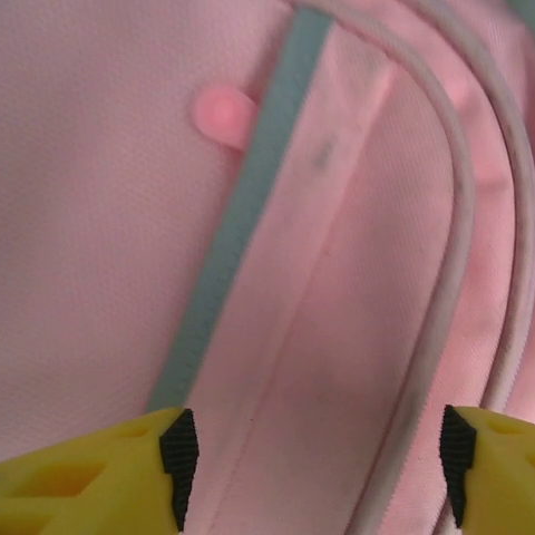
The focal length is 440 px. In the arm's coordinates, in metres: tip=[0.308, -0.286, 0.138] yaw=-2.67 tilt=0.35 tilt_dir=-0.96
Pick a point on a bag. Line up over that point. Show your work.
Bag: pixel (369, 181)
Spot straight below the gripper: (323, 392)
Offset right in the image ≈ 0.013 m
Offset up in the image ≈ 0.054 m
Image right, in the arm's axes = (cos(yaw), sin(yaw)) = (cos(-2.67), sin(-2.67)) = (-0.891, -0.454)
Image up, in the arm's axes = (-sin(yaw), cos(yaw)) = (0.454, -0.891)
Move = offset right × image right + offset up × image up = 0.013 × (-0.891, -0.454) + 0.054 × (0.454, -0.891) = (0.013, -0.054) m
Goal = tip + move = (0.308, -0.286) + (0.013, -0.054) = (0.321, -0.340) m
Distance to move = √(0.013² + (-0.054)²) = 0.056 m
Lined up to begin with (within 0.02 m)? 0.056 ≥ 0.02, so no
